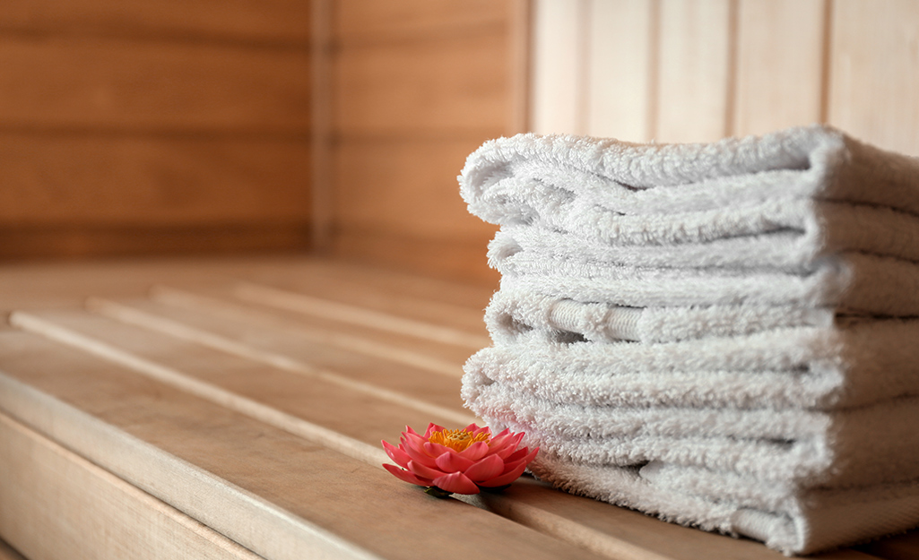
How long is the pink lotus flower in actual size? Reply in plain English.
Maybe 3 in.
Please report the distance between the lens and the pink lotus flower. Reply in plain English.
That's 32 in.
